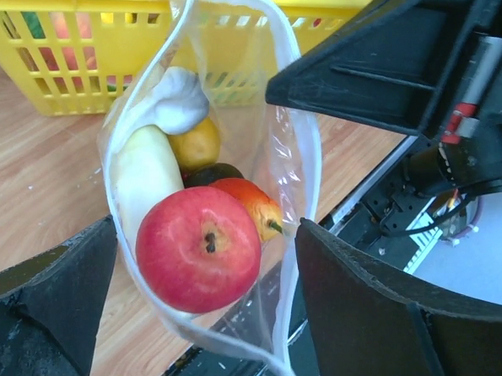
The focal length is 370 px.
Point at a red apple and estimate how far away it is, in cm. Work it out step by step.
Pixel: (197, 237)
Edge pixels: (167, 197), (230, 303)
Apparent size = sqrt((230 - 167)**2 + (303 - 197)**2) = 123 px
True size ~ 7.0 cm
Depth = focal length * true size / apparent size = 370 * 7.0 / 123 = 21.1 cm
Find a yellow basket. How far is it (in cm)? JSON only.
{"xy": [107, 31], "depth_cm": 24.5}
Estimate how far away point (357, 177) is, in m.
0.495
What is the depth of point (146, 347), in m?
0.373
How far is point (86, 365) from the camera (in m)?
0.114
